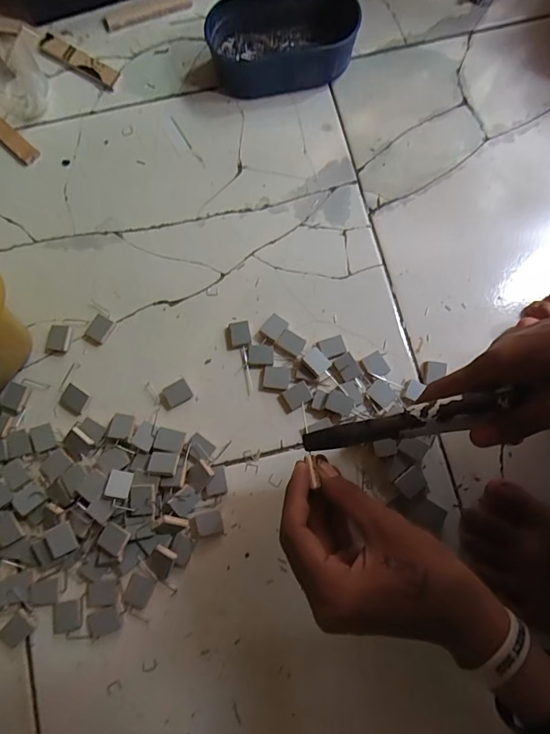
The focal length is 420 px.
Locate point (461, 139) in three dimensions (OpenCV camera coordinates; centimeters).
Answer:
(20.1, -24.4, 45.8)

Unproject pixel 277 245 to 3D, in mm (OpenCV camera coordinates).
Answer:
(3, -123, 432)

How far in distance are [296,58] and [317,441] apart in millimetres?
396

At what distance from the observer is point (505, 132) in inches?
18.14

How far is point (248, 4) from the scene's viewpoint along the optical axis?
44.8cm

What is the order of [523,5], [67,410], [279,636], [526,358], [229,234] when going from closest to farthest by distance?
[526,358] → [279,636] → [67,410] → [229,234] → [523,5]

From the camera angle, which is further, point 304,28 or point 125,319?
point 304,28

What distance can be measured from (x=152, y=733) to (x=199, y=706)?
41mm

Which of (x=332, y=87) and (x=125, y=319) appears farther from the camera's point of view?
(x=332, y=87)

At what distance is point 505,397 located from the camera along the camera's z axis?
26.1 cm

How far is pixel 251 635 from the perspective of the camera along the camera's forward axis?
1.164 feet

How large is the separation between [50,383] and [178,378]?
4.81 inches

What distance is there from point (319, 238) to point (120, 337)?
22.3 cm

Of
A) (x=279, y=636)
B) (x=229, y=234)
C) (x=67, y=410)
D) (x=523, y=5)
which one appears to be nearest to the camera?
(x=279, y=636)

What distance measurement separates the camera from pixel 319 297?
16.65 inches

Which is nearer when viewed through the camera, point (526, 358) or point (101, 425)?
point (526, 358)

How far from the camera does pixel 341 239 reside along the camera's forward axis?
43.7cm

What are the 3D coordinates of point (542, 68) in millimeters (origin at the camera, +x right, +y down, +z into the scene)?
(304, -337, 484)

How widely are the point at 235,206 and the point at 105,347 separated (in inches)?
7.73

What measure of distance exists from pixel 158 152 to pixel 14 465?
1.133 ft

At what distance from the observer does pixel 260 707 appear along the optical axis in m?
0.342

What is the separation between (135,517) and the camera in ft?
1.182

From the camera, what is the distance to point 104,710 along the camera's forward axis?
339 millimetres
